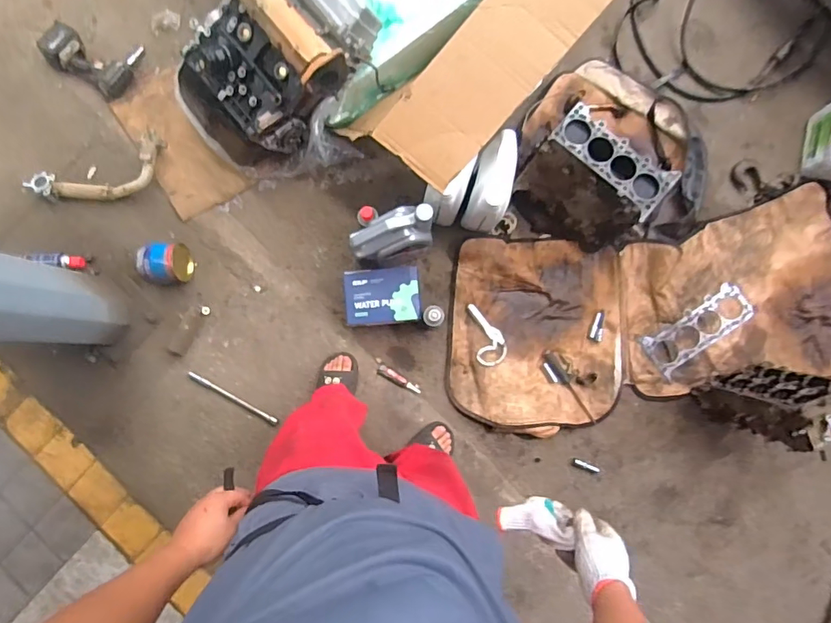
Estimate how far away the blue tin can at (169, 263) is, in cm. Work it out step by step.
Opposite edges: (135, 264), (195, 264)
True size ≈ 18.1 cm
Size in pixels = 195 - 135 = 60 px
Focal length ≈ 490 px
Depth = focal length * true size / size in pixels = 490 * 18.1 / 60 = 147.8 cm
